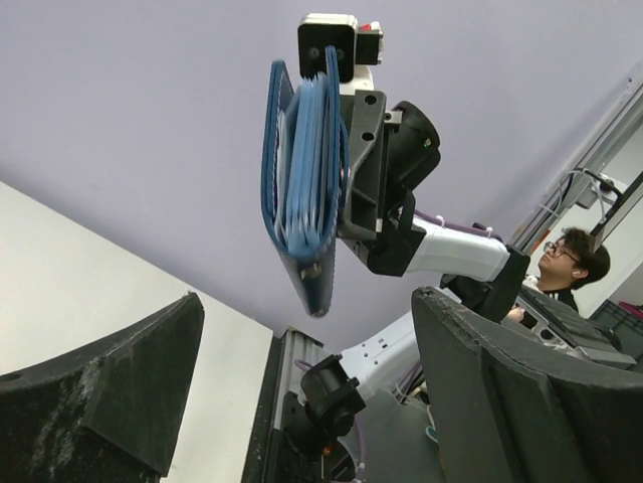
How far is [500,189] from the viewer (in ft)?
2.552

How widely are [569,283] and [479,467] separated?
183.9 cm

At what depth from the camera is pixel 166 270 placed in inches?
32.55

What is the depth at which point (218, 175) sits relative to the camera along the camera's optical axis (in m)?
0.769

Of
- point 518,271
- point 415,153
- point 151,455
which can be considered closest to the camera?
point 151,455

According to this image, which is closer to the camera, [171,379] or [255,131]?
[171,379]

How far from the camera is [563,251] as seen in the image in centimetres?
159.6

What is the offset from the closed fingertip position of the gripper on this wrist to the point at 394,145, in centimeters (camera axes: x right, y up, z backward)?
(6.7, 10.6, -19.1)

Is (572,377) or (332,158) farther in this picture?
(332,158)

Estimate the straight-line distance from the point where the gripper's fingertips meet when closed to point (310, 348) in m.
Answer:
0.739

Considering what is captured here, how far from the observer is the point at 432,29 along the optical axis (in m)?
0.684

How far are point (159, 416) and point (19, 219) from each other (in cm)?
74.5

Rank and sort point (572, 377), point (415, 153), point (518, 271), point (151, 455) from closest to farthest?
point (572, 377), point (151, 455), point (415, 153), point (518, 271)

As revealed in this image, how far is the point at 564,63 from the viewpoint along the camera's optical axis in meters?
0.705

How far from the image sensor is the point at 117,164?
2.491 feet

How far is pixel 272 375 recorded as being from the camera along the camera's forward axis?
716mm

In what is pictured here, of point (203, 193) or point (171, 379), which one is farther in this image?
point (203, 193)

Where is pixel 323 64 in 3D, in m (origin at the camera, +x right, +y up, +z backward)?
(-0.001, 0.134, -0.289)

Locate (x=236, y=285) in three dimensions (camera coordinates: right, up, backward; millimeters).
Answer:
(-187, -83, -840)

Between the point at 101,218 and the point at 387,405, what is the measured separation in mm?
712

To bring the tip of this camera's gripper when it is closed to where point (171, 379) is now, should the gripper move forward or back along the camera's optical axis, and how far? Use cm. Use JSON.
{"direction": "back", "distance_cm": 3.2}

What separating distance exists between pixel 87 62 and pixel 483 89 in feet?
2.365

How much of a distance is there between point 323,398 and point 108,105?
0.647 m

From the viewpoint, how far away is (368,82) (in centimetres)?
29.2

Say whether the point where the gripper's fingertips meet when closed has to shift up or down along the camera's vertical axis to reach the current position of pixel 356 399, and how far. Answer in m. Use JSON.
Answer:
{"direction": "down", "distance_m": 0.189}

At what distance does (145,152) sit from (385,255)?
0.578 meters

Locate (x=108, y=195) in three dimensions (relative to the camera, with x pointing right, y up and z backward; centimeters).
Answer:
(-43.1, 10.1, -77.8)
